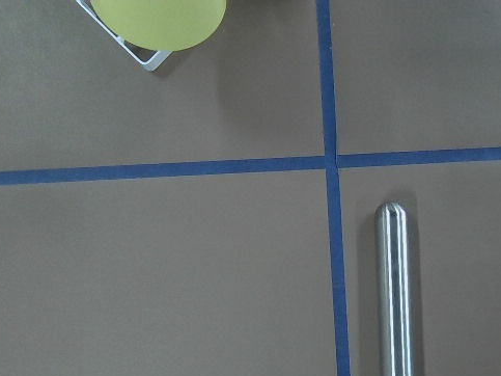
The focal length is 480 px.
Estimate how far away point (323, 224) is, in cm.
36.3
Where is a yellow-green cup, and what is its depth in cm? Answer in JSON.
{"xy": [156, 25], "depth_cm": 26.4}
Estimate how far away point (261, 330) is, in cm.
36.3
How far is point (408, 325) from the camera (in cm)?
36.0
